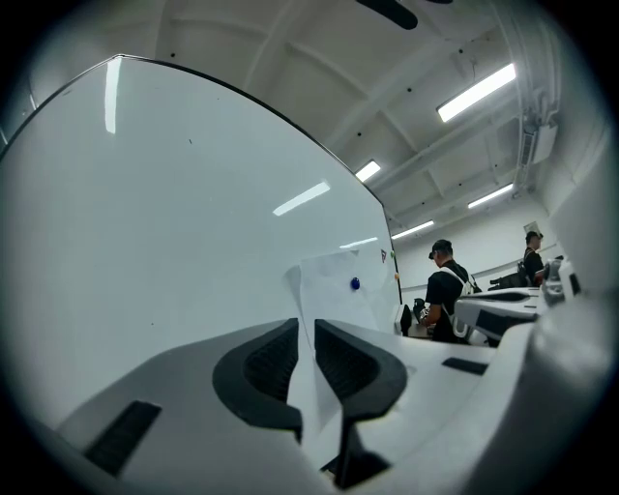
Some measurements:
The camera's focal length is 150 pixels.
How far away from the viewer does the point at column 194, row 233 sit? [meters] 0.150
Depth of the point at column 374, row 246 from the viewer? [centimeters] 49.8
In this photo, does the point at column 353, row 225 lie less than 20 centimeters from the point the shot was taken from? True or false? false
